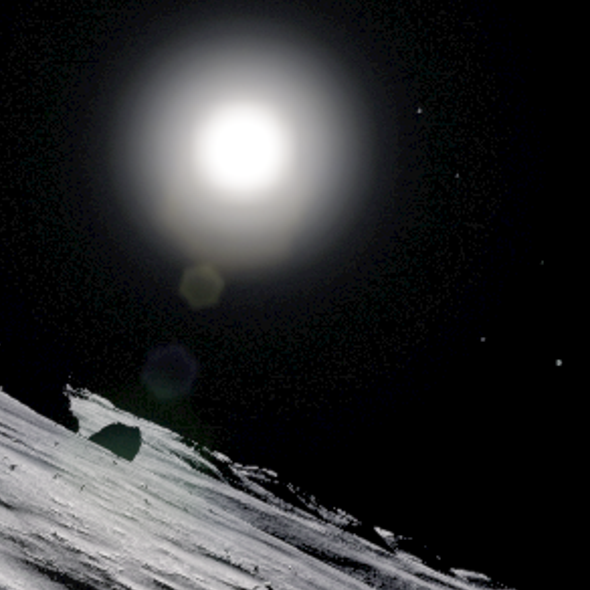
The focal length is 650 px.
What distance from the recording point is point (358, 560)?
74.6m

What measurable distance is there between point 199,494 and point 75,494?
2790 inches

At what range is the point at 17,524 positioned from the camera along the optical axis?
2879 mm

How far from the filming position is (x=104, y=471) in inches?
310

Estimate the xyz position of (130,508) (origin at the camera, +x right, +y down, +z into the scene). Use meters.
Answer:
(-1.51, 1.95, 5.57)

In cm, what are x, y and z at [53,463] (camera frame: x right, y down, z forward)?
(-248, 174, 617)

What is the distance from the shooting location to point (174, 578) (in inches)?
133

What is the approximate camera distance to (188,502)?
30.9 feet

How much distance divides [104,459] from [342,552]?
235ft

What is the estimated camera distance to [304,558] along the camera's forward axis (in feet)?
30.4

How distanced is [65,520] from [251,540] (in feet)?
16.6

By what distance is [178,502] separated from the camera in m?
8.64

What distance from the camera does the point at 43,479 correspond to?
4.68 meters

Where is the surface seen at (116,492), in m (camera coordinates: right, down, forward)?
(-1.88, 2.06, 6.36)

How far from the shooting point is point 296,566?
24.8ft
